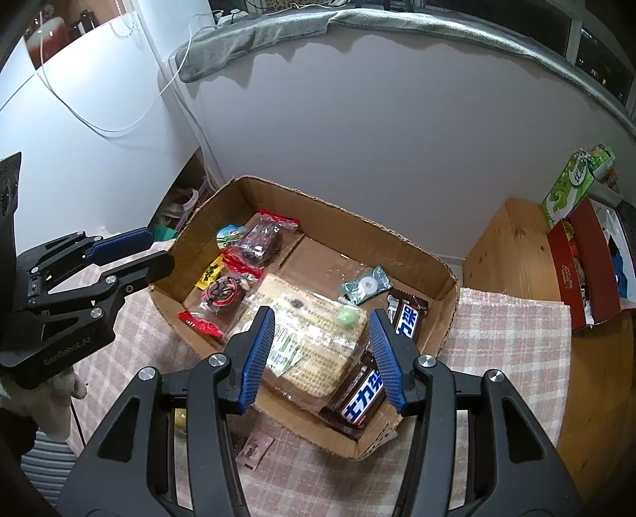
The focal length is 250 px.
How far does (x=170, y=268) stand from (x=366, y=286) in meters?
0.17

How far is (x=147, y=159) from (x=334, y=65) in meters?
0.50

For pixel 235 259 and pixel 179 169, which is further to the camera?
pixel 179 169

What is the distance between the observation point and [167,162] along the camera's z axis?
549mm

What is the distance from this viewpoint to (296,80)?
1.452 feet

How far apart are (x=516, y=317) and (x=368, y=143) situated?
1.660 ft

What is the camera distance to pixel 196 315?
213 millimetres

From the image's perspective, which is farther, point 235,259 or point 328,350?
point 235,259

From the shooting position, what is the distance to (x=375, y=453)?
6.36 inches

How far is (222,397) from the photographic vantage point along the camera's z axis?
0.199ft

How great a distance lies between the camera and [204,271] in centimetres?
26.9

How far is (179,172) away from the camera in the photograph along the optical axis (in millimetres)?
609

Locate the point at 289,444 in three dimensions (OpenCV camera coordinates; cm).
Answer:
(-2.8, 17.9, 17.6)

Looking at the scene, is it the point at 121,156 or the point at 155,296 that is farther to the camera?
the point at 121,156

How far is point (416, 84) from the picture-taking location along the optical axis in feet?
1.28

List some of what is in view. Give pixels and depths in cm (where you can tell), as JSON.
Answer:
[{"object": "yellow candy", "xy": [210, 274], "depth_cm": 25.8}, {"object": "pink packet", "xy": [253, 447], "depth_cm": 17.2}, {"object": "wooden cabinet", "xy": [513, 247], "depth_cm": 51.3}, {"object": "small green candy", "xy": [345, 317], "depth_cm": 19.1}, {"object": "open cardboard box", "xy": [446, 271], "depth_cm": 18.1}, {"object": "red box", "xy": [584, 255]}]

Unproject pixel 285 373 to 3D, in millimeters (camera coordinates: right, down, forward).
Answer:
(-27, 97, 177)

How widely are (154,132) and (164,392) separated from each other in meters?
0.66
